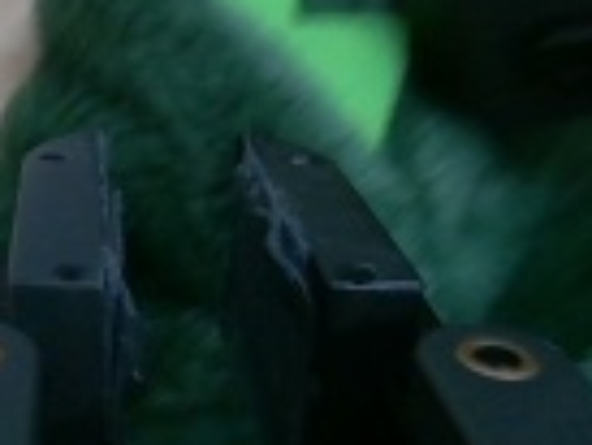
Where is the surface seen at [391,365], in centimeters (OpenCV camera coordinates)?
(0.7, 1.1, 7.8)

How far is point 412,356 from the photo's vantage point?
0.256 feet

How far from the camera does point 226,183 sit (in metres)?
0.10

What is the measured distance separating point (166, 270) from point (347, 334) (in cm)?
3.3

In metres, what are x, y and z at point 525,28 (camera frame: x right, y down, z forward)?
(0.024, -0.021, 0.110)

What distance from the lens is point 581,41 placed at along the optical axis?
0.359 feet

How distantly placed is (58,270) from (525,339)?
0.120 feet

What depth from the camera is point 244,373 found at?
0.306 ft

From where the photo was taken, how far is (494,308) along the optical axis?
0.12 m

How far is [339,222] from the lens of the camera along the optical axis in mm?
85

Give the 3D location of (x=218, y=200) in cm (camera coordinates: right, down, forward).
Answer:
(-0.9, -0.2, 10.2)

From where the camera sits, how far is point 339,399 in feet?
0.26

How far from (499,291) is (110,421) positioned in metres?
0.06

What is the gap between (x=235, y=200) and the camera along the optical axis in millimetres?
99

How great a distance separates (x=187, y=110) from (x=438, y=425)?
0.161 ft

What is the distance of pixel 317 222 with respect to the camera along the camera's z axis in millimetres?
84
